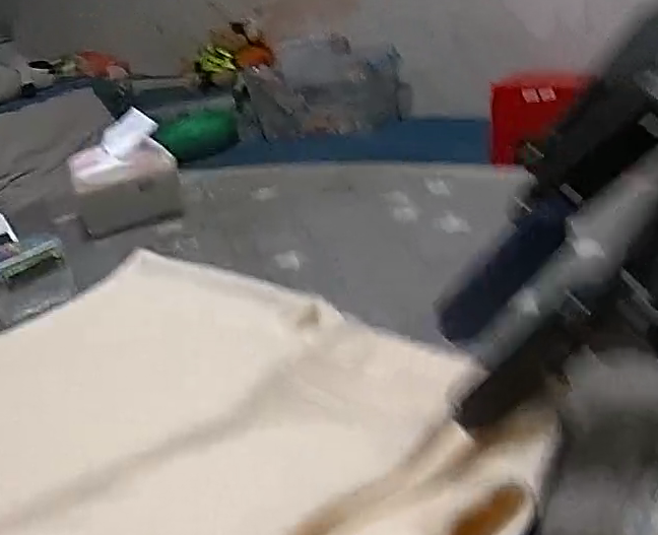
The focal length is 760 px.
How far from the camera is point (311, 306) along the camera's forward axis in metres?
0.355

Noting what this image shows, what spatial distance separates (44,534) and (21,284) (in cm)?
34.6

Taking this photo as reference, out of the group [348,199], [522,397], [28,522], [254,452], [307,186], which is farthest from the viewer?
[307,186]

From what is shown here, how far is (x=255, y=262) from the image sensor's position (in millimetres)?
477

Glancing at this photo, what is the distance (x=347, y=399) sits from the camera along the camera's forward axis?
0.283m

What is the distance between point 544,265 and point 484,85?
211.7cm

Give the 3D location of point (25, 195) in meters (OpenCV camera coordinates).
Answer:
(-0.929, -0.253, 2.232)

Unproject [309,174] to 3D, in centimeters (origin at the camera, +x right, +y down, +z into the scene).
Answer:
(-1.6, -8.4, 67.3)

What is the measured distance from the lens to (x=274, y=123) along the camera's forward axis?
2334 mm

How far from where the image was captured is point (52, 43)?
305.1 cm

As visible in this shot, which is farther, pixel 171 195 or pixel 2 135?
pixel 2 135

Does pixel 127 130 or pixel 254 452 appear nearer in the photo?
pixel 254 452

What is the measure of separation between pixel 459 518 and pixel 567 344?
55 millimetres

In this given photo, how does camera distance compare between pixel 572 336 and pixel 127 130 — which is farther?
pixel 127 130

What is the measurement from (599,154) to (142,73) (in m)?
2.863

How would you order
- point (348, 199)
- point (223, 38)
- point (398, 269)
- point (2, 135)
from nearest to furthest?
point (398, 269) < point (348, 199) < point (2, 135) < point (223, 38)

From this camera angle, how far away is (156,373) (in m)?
0.322

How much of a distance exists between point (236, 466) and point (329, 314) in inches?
4.37

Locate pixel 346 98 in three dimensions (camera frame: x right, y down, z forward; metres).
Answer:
(0.064, -0.503, 2.219)

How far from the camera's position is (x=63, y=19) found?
2956 mm

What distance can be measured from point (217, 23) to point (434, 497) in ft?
8.569

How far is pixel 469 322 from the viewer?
0.254m

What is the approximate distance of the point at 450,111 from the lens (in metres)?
2.329
